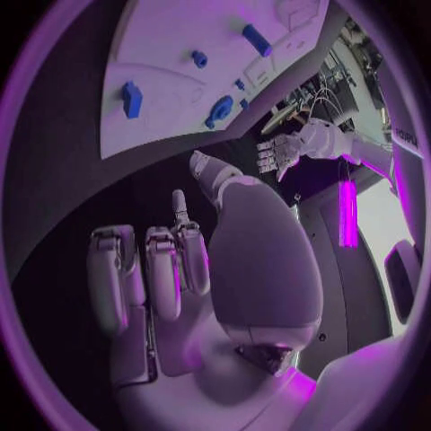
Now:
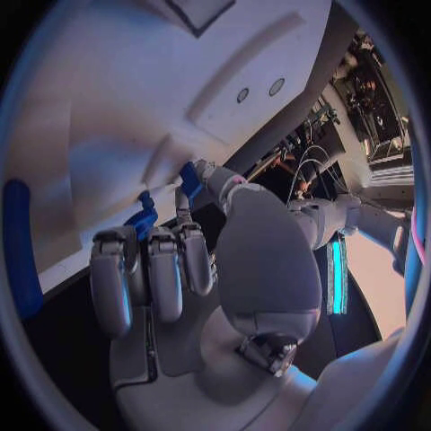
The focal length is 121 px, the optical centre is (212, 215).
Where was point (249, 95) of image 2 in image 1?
[289, 47]
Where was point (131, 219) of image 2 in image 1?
[223, 98]
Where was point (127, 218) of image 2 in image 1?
[221, 97]
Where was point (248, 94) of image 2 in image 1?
[289, 46]
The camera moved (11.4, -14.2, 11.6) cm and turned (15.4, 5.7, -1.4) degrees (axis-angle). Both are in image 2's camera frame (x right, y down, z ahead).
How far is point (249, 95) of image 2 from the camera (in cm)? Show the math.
Match in image 1: (289, 47)
Lens distortion: too large to triangulate
Estimated depth ≈ 8.6 cm
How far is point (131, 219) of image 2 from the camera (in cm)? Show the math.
Match in image 1: (223, 98)
Lens distortion: too large to triangulate
Estimated depth ≈ 14.3 cm
